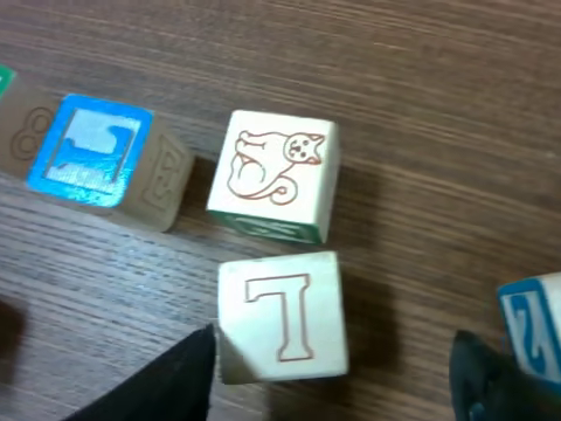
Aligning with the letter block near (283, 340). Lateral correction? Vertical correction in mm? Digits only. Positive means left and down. 11, -6
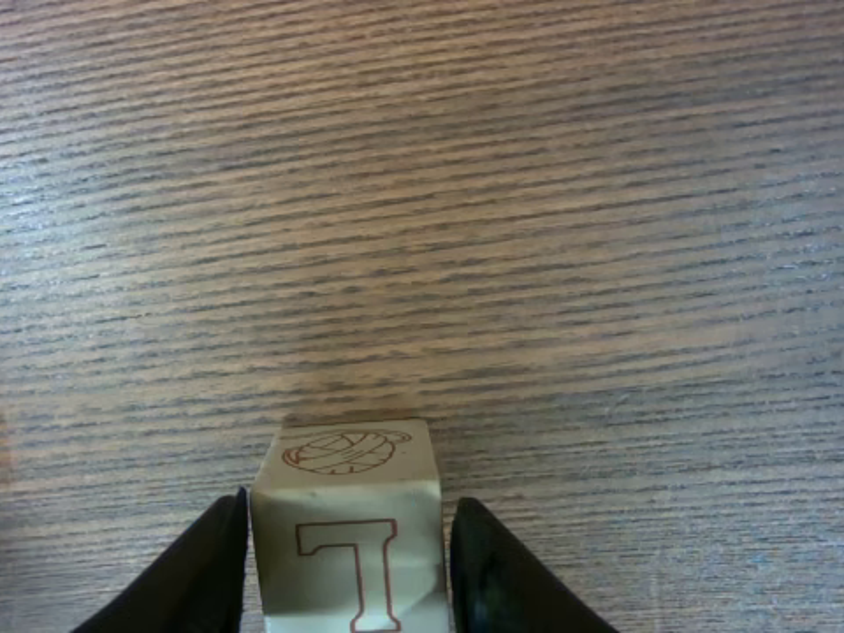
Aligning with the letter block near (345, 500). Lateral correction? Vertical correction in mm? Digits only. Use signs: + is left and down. 0, -10
